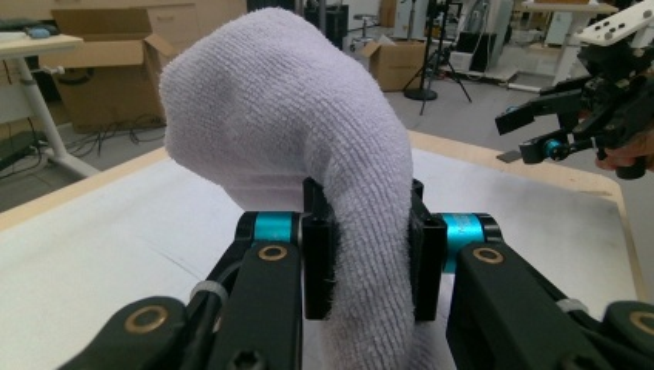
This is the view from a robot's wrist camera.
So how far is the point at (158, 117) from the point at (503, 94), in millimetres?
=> 2633 millimetres.
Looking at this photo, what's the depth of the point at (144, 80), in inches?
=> 76.7 inches.
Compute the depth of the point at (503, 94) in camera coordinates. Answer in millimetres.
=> 2754 millimetres.
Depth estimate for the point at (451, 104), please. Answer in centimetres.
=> 253.0 centimetres.
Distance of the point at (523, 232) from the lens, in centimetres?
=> 32.2 centimetres.
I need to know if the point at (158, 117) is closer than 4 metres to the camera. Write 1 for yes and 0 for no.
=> 1
